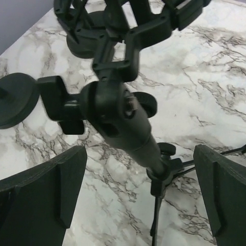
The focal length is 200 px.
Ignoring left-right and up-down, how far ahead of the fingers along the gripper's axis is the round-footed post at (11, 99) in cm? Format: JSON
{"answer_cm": 17.2}
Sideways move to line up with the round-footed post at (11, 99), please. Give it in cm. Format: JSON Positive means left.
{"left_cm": 22.8}
